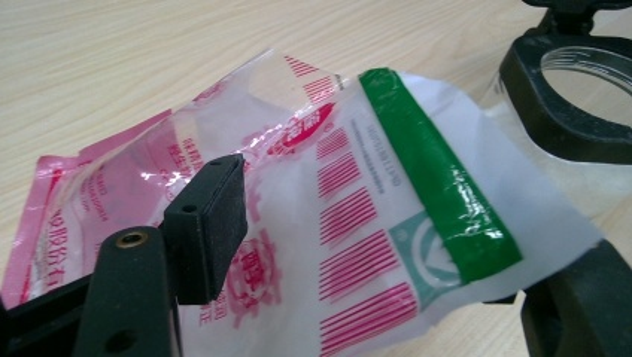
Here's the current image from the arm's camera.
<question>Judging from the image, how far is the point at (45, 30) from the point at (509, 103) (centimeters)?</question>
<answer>38.4 centimeters</answer>
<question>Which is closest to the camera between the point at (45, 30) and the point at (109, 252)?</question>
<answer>the point at (109, 252)</answer>
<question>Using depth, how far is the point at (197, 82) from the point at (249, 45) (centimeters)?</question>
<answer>6.4 centimeters</answer>
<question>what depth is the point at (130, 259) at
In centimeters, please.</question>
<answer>6.6 centimeters</answer>
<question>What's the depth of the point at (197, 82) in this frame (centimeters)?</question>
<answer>26.1 centimeters</answer>
